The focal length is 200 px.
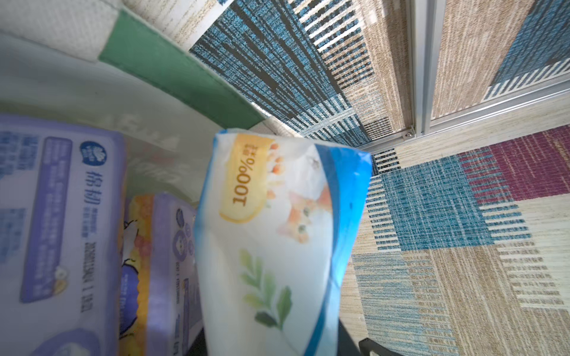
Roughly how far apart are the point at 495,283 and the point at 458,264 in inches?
2.55

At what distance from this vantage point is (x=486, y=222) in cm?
47.0

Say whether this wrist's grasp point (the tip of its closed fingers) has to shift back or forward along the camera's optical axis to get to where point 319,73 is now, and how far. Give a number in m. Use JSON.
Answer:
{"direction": "forward", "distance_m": 0.253}

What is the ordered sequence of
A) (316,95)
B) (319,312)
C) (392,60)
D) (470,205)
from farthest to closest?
(470,205) → (316,95) → (392,60) → (319,312)

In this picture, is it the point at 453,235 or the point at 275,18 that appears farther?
the point at 453,235

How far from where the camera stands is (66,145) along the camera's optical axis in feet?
0.31

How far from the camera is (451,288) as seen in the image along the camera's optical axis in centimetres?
48.6

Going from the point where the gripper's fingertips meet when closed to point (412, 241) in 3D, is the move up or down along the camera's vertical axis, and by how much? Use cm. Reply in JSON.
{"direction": "down", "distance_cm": 12.5}

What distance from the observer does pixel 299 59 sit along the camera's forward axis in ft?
1.03

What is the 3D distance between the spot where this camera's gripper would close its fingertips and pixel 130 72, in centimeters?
11.9

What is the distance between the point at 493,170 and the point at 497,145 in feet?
0.20

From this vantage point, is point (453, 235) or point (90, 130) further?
point (453, 235)

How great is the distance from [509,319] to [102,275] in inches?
28.12

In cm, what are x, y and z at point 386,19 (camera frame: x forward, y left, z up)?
(26.7, -14.9, 19.3)

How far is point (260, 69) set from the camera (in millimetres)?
324

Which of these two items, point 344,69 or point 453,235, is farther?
point 453,235

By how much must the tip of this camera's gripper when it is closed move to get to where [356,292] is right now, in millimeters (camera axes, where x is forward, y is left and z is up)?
(501, -241, -285)

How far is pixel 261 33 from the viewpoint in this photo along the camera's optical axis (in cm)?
26.7

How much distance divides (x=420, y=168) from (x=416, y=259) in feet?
0.77

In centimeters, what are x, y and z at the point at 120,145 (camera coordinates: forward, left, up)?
(10.8, 8.4, 1.4)

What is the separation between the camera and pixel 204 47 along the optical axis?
27.3cm

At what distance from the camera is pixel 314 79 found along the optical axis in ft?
1.18

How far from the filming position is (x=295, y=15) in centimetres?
25.1

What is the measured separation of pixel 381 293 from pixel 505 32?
1.924 feet

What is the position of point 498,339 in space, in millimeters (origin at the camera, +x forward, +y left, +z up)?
(430, -480, -336)

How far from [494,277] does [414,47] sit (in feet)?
1.70

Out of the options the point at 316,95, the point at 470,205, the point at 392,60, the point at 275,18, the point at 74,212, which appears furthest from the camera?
the point at 470,205
